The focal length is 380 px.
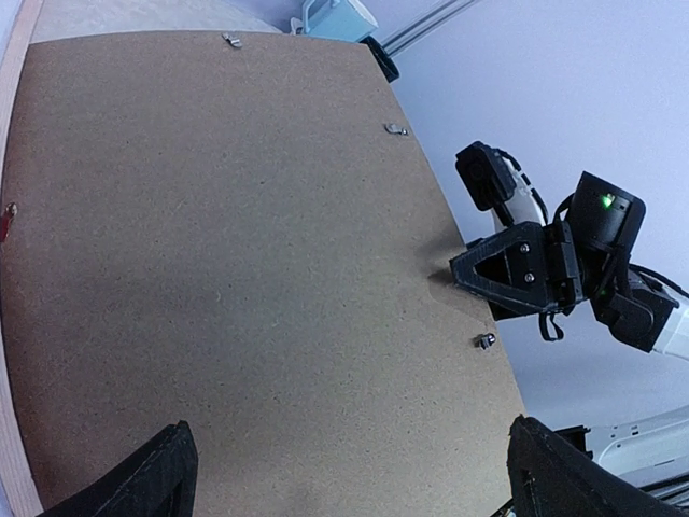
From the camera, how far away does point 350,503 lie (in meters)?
0.160

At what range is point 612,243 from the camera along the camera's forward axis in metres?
0.285

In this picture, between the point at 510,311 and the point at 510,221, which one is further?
the point at 510,221

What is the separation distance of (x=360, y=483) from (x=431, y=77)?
710mm

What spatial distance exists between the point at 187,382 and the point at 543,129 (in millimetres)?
647

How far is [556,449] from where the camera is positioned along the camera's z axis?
0.230ft

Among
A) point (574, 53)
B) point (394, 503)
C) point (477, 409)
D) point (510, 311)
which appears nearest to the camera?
point (394, 503)

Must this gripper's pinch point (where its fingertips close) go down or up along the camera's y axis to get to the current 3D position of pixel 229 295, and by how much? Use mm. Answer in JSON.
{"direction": "up", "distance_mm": 33}

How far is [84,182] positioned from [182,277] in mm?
73

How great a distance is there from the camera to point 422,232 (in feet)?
0.865

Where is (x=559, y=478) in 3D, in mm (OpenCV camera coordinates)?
(47, 48, 65)

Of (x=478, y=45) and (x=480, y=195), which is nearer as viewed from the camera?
(x=480, y=195)

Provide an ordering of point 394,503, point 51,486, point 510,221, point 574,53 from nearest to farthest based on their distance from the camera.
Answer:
point 51,486 < point 394,503 < point 510,221 < point 574,53

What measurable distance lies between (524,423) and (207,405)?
127 mm

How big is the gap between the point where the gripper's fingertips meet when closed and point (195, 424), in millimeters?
85

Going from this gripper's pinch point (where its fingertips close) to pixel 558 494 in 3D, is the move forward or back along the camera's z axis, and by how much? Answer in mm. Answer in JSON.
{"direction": "back", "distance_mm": 30}

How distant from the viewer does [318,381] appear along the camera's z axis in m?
0.181

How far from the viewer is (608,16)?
18.49 inches

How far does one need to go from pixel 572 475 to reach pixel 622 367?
63.8cm

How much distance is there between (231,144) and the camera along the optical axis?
0.214 m

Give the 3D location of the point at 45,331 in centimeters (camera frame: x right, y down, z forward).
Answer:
(-12.6, 3.0, 12.4)

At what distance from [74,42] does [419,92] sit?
2.078 ft

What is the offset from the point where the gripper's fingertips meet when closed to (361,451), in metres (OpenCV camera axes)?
(0.007, 0.046, 0.081)

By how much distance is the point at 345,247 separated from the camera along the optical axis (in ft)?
0.733

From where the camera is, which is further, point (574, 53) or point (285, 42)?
point (574, 53)

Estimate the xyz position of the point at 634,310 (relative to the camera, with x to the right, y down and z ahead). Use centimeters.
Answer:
(26.6, 4.7, 27.8)

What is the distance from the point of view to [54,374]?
11.9 cm
